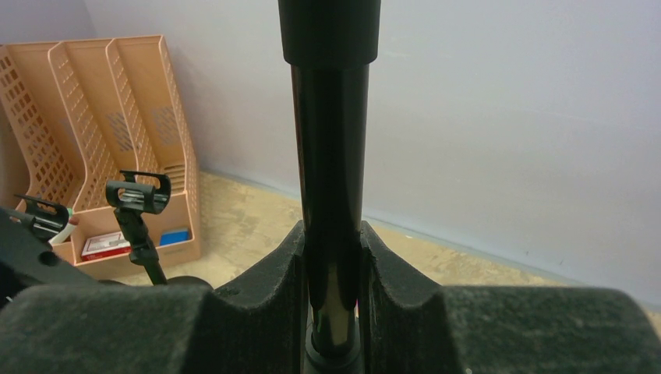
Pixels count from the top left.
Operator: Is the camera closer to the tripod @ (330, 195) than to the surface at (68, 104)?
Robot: yes
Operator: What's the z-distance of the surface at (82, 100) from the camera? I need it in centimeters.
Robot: Roughly 60.2 cm.
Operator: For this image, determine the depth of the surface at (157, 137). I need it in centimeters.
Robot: About 69.5 cm.
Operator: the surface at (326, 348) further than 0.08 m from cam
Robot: yes
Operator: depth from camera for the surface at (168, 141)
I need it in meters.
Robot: Close to 0.704 m.
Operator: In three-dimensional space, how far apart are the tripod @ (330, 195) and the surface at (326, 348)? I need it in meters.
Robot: Straight line: 0.078 m.
